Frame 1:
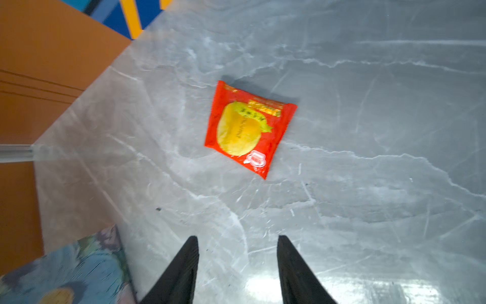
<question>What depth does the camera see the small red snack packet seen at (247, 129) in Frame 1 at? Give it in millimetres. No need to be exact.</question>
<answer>203 mm</answer>
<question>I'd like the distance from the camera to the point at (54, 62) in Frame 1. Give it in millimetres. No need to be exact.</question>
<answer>324 mm</answer>
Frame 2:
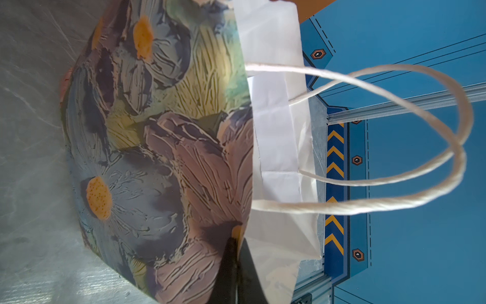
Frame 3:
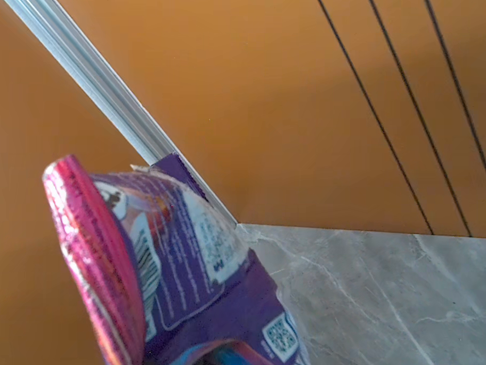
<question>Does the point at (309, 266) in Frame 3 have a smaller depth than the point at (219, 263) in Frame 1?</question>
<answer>no</answer>
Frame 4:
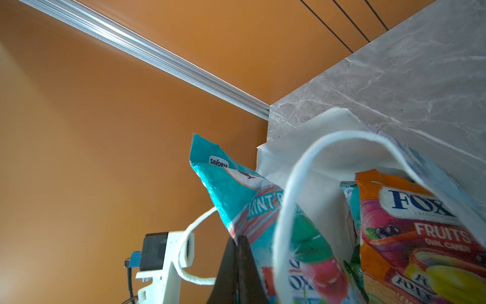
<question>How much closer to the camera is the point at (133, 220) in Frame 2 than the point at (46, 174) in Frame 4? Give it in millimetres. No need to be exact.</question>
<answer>229 mm</answer>
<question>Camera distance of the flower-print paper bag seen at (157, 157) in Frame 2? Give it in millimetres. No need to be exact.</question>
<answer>113 mm</answer>
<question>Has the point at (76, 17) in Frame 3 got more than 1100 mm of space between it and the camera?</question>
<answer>no</answer>
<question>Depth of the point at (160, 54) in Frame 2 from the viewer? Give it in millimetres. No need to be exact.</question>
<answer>85 mm</answer>
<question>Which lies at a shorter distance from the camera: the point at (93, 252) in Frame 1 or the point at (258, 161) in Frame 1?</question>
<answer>the point at (258, 161) in Frame 1</answer>
